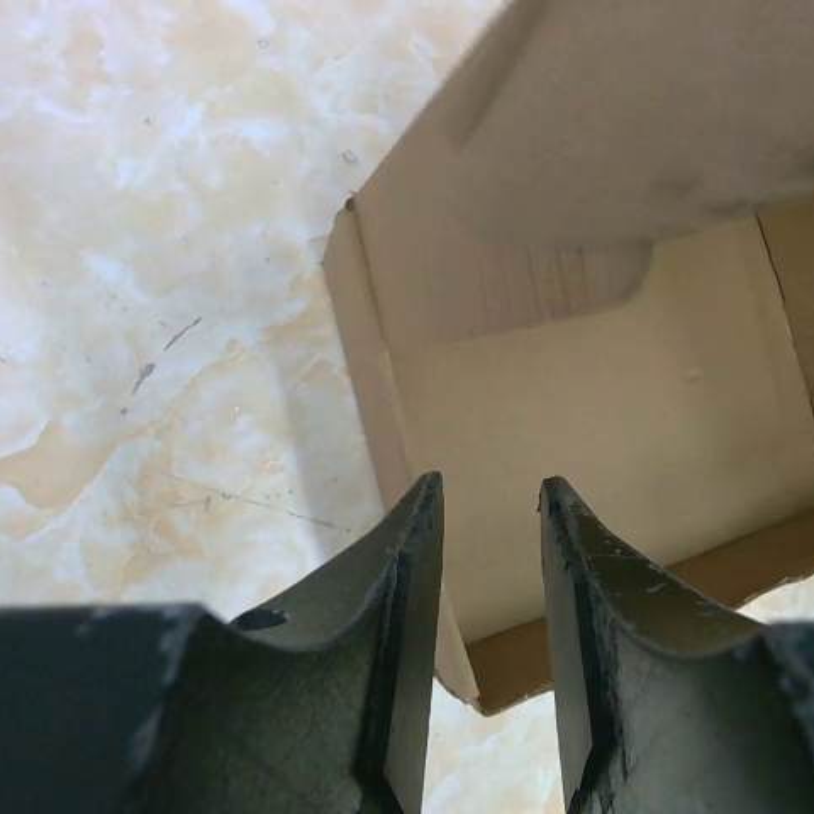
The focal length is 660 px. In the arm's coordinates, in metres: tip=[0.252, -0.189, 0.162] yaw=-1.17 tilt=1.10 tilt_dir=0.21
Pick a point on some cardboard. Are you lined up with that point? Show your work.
Cardboard: pixel (572, 360)
Going straight down, the gripper lands at: (386, 516)
Error right in the picture: about 0.089 m
Error up in the picture: about 0.077 m
Picture right, in the arm's axes = (cos(yaw), sin(yaw)) = (cos(-1.17), sin(-1.17)) = (0.390, -0.921)
Picture up, in the arm's axes = (-sin(yaw), cos(yaw)) = (0.921, 0.390)
Move = error right * picture right + error up * picture up = 0.089 * (0.390, -0.921) + 0.077 * (0.921, 0.390) = (0.106, -0.052) m
Goal = tip + move = (0.252, -0.189) + (0.106, -0.052) = (0.358, -0.241) m
Distance to move = sqrt(0.106^2 + (-0.052)^2) = 0.118 m
Lined up (within 0.02 m)? 0.118 >= 0.02, so no
